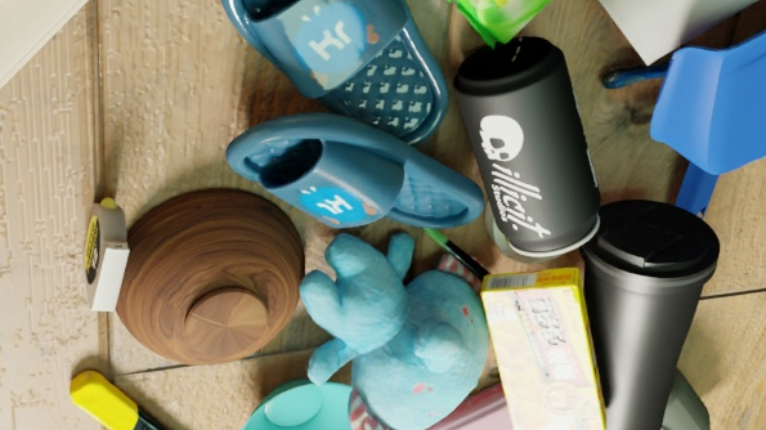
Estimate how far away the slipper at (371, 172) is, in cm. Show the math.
Edge pixels: (259, 125), (462, 226)
Actual size parallel to the image plane ≈ 16.1 cm
Apparent size = √((462 - 259)² + (226 - 125)²) = 227 px
Focal length ≈ 1180 px
Distance from the camera = focal length × actual size / apparent size = 1180 × 16.1 / 227 = 83.7 cm
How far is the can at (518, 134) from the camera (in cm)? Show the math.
Edge pixels: (501, 44), (558, 255)
Actual size parallel to the image plane ≈ 15.9 cm
Apparent size = √((558 - 501)² + (255 - 44)²) = 219 px
Distance from the camera = focal length × actual size / apparent size = 1180 × 15.9 / 219 = 85.7 cm
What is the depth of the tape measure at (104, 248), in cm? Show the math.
Edge pixels: (106, 197), (106, 312)
Actual size parallel to the image plane ≈ 7.9 cm
Apparent size = 312 - 197 = 115 px
Distance from the camera = focal length × actual size / apparent size = 1180 × 7.9 / 115 = 81.1 cm
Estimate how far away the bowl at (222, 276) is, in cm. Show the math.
Edge pixels: (123, 274), (304, 274)
Actual size parallel to the image plane ≈ 13.2 cm
Apparent size = 304 - 123 = 181 px
Distance from the camera = focal length × actual size / apparent size = 1180 × 13.2 / 181 = 86.1 cm
